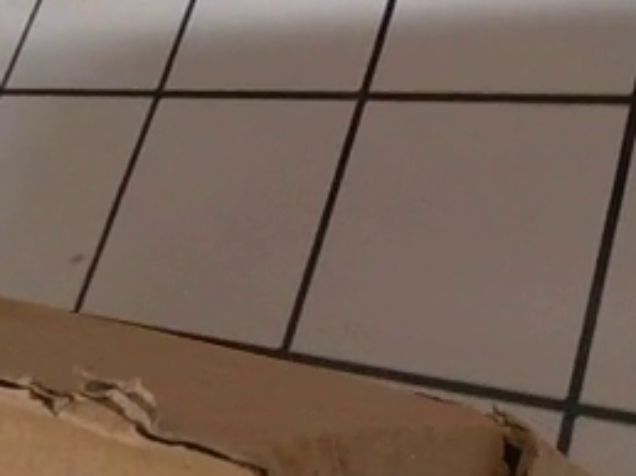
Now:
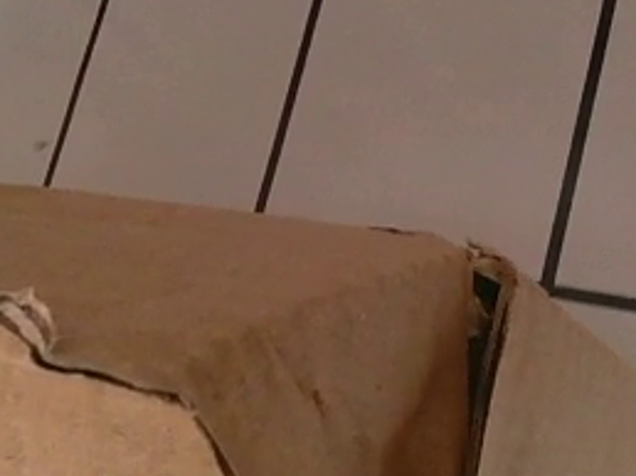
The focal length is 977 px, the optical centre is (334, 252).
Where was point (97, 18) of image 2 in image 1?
[138, 141]
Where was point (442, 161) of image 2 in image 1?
[470, 283]
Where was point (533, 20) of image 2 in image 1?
[556, 156]
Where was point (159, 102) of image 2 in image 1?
[195, 221]
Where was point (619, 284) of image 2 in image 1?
out of view
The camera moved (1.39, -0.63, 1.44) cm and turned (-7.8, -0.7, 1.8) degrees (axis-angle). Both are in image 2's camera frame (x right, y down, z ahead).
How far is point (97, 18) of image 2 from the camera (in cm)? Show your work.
Same point in image 1: (138, 141)
Lens distortion: small
Without the rotation = (138, 141) rotated by (7.8, 0.7, -1.8) degrees = (140, 10)
Disparity in x = 140 − 97 = 43 px
Pixels from centre = 140 − 334 = -194 px
Depth = (focal length × move right − pixels from centre × move ahead) ÷ disparity = (977 × 1.39 − (-194) × 1.44) ÷ 43 = (1358.03 − (-279.36)) ÷ 43 = 1637.39 ÷ 43 = 38.1 cm
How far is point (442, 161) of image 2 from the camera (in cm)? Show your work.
Same point in image 1: (470, 283)
Lens distortion: small
Without the rotation = (470, 283) rotated by (7.8, 0.7, -1.8) degrees = (482, 145)
Disparity in x = 482 − 442 = 40 px
Pixels from centre = 482 − 334 = 148 px
Depth = (focal length × move right − pixels from centre × move ahead) ÷ disparity = (977 × 1.39 − 148 × 1.44) ÷ 40 = (1358.03 − 213.12) ÷ 40 = 1144.91 ÷ 40 = 28.6 cm
